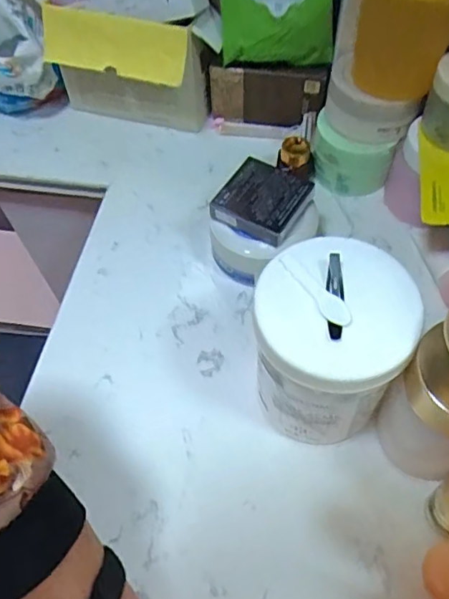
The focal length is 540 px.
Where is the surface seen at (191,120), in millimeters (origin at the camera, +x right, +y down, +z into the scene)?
(-41, -227, 692)

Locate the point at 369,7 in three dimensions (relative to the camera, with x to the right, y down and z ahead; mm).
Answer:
(125, -251, 467)

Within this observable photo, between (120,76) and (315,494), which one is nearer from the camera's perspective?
(315,494)

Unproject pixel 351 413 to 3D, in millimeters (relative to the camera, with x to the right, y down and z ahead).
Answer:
(91, 82, 384)

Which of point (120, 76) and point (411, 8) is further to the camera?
point (120, 76)

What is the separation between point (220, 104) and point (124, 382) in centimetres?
36.4

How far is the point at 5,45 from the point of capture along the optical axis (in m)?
0.665

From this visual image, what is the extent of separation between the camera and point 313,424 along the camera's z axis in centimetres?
40.4

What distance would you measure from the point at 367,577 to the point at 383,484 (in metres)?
0.068

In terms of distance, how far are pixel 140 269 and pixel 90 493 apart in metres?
0.220

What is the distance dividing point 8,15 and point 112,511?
1.718 feet

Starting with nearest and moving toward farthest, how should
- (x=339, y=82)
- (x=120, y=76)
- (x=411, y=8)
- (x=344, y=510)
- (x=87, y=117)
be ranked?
(x=344, y=510) → (x=411, y=8) → (x=339, y=82) → (x=120, y=76) → (x=87, y=117)

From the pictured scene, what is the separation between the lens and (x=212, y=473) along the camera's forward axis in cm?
43.6

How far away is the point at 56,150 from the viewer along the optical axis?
0.660 metres

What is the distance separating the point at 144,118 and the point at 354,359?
1.506 ft

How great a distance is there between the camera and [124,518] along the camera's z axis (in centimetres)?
41.6

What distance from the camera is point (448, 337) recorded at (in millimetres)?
310

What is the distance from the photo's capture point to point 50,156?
661 mm

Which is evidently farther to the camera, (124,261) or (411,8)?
(124,261)

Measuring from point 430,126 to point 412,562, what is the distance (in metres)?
0.374

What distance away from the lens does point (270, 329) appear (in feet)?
1.115

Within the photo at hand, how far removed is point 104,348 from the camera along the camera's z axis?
50.4 cm

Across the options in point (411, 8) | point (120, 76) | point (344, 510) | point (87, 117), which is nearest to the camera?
point (344, 510)
